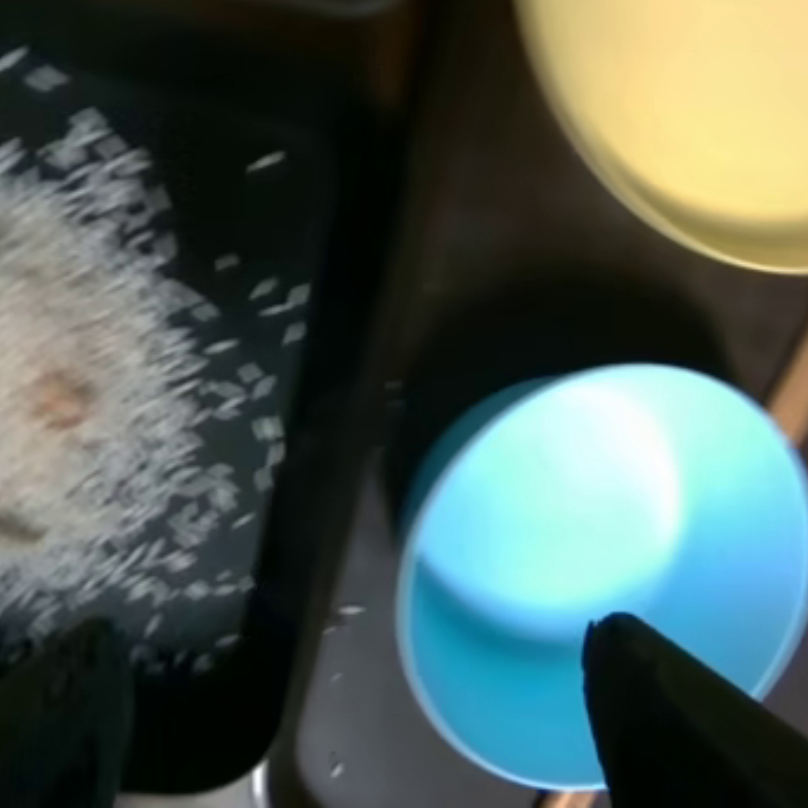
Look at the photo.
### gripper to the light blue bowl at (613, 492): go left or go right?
The answer is right.

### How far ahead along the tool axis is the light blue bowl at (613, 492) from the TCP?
About 13.6cm along the axis.

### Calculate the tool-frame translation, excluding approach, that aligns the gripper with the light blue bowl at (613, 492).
You'd move 8.4cm right and 6.8cm down.

